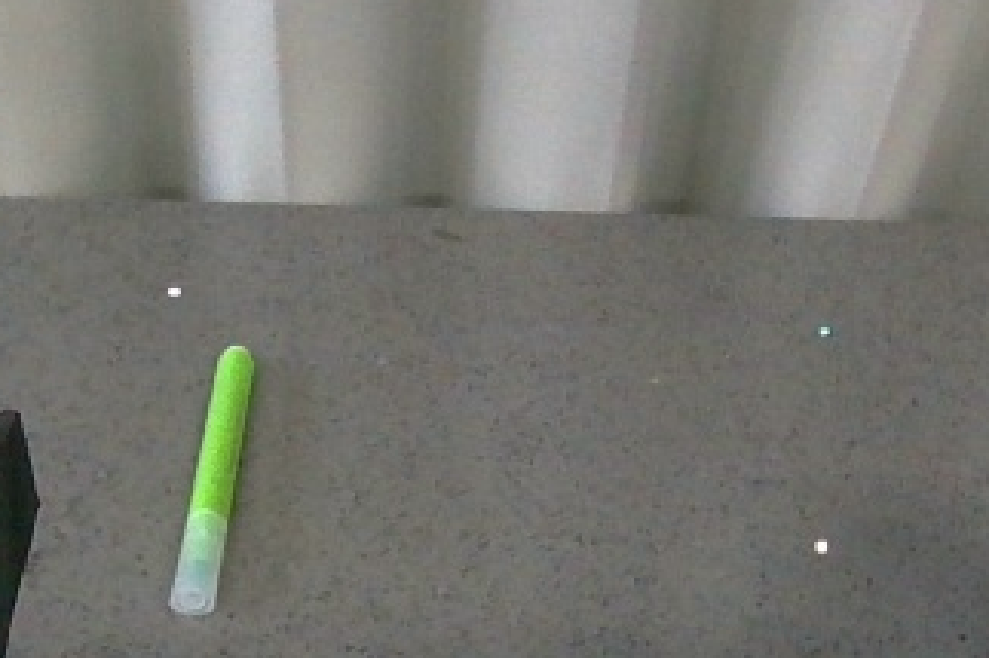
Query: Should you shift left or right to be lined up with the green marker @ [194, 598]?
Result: Looks like left.
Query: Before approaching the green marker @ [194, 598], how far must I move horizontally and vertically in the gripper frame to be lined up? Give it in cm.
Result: The gripper should go 8.1 centimetres left and 26.8 centimetres down.
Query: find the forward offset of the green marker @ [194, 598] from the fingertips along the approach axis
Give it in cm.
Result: The green marker @ [194, 598]: 22.7 centimetres.
